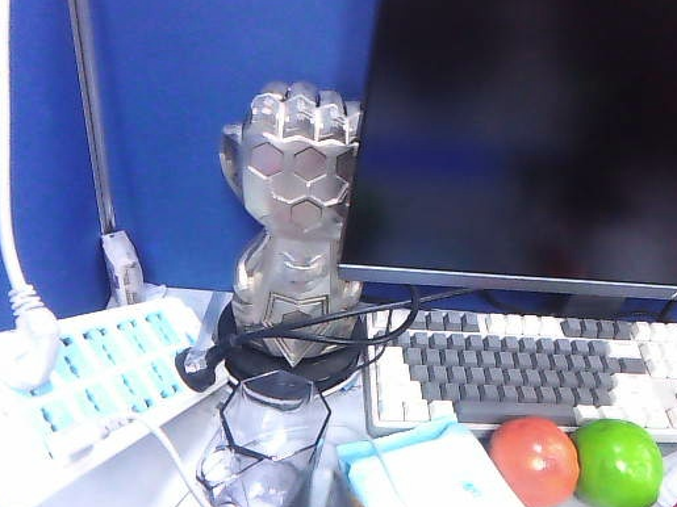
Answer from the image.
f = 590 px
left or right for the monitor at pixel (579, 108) right
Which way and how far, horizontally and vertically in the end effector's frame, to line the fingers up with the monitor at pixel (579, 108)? 14.0 cm to the right and 3.7 cm down
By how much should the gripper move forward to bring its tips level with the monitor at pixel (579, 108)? 33.0 cm
